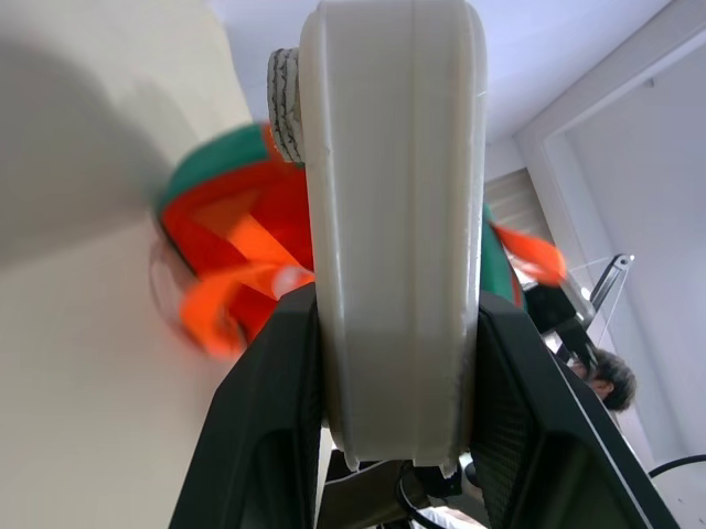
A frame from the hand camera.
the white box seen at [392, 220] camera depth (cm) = 7.0
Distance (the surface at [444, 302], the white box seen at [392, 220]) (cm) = 1.6
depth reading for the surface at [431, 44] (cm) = 6.8
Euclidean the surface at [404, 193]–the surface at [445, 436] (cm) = 4.4
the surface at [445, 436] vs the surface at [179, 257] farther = surface at [179, 257]
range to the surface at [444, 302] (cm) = 7.1
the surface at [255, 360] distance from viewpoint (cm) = 6.5
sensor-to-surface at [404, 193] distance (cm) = 7.0
